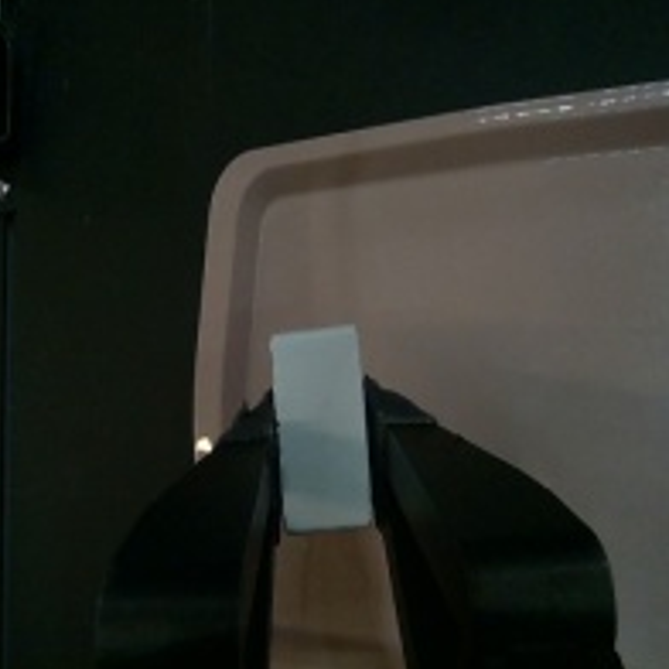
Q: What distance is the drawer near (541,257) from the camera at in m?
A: roughly 0.183 m
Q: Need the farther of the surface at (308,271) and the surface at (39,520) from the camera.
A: the surface at (39,520)
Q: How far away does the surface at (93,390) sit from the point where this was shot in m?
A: roughly 0.248 m
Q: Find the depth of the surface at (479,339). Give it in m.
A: roughly 0.186 m
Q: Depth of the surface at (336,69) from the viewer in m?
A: roughly 0.224 m
